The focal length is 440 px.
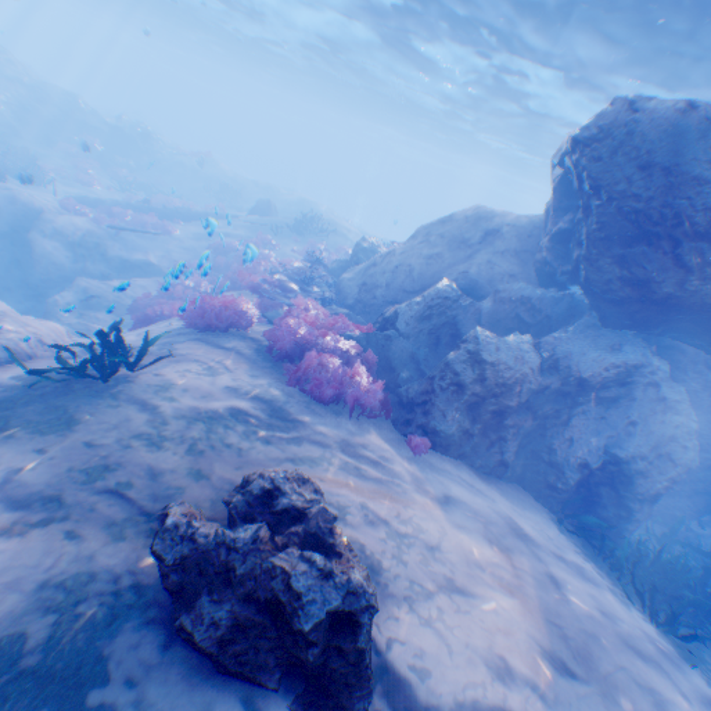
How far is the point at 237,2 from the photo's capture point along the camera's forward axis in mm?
26458

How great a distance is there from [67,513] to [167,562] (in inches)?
59.6

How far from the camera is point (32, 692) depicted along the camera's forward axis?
316 cm

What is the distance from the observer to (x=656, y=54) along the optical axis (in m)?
13.7

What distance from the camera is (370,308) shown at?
40.6 feet

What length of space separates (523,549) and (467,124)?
35.8 meters

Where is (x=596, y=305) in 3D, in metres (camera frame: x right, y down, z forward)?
(5.09, -1.06, 9.01)

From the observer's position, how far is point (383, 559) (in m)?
4.76

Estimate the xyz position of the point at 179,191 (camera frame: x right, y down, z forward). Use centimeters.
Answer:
(-1292, -1216, 3337)

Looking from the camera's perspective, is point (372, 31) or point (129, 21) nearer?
point (372, 31)

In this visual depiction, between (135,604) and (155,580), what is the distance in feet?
0.76

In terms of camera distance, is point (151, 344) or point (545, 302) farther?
point (545, 302)

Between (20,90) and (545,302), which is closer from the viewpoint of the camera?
(545,302)

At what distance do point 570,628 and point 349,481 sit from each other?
119 inches

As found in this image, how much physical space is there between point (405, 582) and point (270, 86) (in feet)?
215

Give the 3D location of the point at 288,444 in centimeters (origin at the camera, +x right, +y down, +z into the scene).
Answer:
(-89, 121, 618)

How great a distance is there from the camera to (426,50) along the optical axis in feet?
71.6

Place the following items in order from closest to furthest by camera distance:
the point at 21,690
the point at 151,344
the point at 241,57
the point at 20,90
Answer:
the point at 21,690 < the point at 151,344 < the point at 20,90 < the point at 241,57

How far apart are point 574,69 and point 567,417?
16080 mm

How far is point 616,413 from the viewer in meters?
8.63

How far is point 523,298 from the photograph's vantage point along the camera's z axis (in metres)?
9.89

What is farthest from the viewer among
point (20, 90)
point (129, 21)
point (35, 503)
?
point (129, 21)

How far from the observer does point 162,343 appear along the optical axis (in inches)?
351
